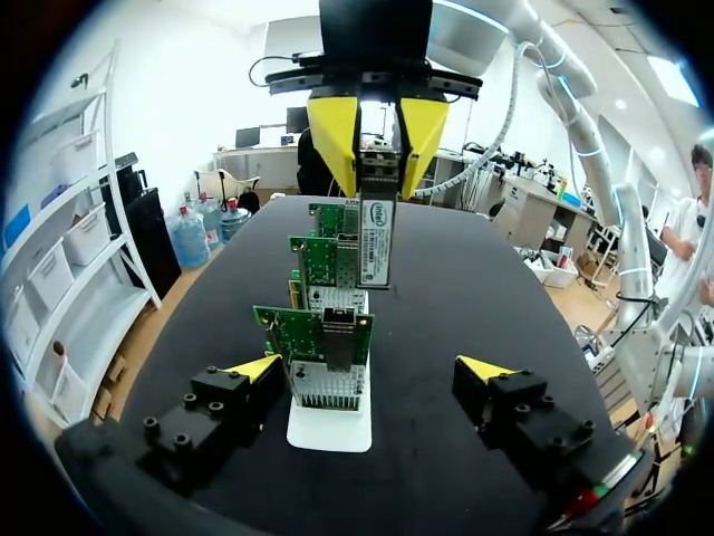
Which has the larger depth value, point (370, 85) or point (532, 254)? Point (532, 254).
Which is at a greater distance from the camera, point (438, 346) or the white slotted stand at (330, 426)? Point (438, 346).
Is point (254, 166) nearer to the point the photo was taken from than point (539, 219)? No.
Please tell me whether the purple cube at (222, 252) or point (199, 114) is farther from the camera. Purple cube not found.
